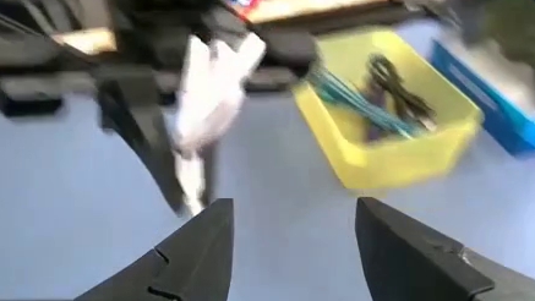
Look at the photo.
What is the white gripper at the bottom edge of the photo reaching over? The gripper is black, not white; it's over a bluish-grey surface.
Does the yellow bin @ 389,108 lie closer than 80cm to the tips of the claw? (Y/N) Y
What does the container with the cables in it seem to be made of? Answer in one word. Plastic
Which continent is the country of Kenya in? Kenya is in Africa.
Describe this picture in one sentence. A blurry view from a gripper shows a bluish-grey surface with an open container holding bundled cables, a blue container at the right, and dark robotic-looking parts with something white at the upper left.
